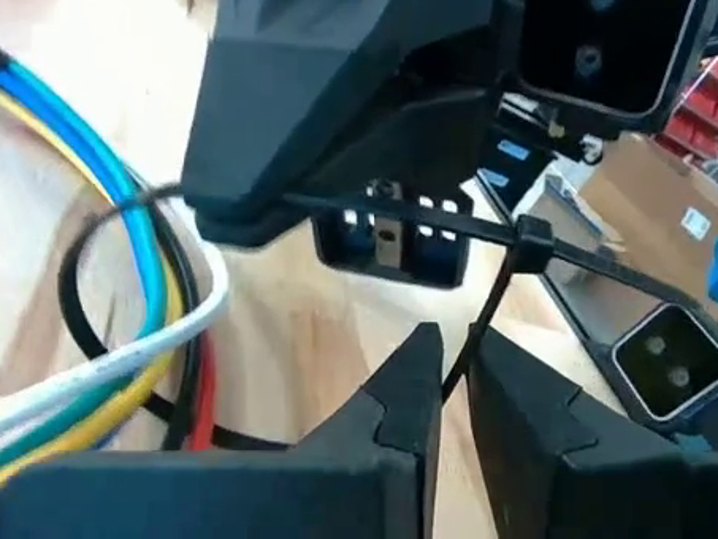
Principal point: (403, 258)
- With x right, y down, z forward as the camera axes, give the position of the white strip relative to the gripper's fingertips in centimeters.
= -6.6, -0.1, 1.8
